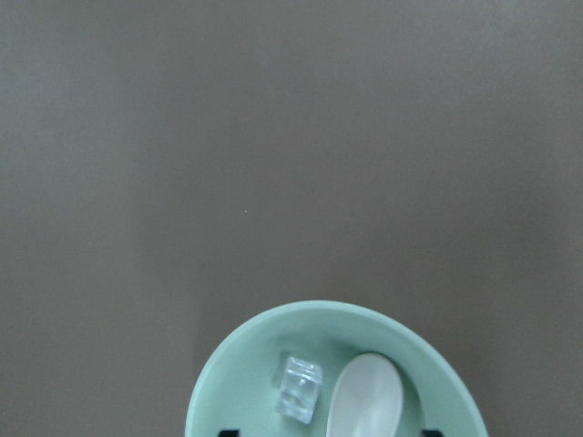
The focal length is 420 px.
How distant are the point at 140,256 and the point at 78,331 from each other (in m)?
0.071

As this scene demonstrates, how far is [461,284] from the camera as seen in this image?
0.222m

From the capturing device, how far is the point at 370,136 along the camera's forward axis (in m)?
0.242

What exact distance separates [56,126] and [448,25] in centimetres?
27.4

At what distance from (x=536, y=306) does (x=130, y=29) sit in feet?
1.008

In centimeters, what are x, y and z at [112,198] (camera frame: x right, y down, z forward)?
(-12.4, -1.3, 29.0)

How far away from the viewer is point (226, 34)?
10.76 inches

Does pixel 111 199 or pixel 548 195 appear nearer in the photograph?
pixel 548 195

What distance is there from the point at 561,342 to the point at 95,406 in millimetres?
283

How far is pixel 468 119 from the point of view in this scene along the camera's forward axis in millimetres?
227

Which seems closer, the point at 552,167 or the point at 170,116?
the point at 552,167

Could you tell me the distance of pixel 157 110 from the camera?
28.4 centimetres

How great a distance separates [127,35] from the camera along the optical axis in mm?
296

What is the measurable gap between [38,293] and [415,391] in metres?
0.263

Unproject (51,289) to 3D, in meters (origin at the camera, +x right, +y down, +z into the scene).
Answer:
(-0.171, 0.051, 0.299)

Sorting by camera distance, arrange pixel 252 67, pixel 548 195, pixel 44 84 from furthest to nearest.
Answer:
pixel 44 84 > pixel 252 67 > pixel 548 195

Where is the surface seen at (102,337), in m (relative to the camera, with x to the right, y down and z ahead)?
(-0.128, 0.081, 0.284)

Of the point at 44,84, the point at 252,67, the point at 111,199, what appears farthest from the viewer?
the point at 44,84

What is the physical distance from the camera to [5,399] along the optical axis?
30.4 cm

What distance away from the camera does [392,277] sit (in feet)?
0.763

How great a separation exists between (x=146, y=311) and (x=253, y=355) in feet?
0.329

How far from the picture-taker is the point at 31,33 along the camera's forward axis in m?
0.323

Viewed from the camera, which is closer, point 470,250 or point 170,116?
point 470,250
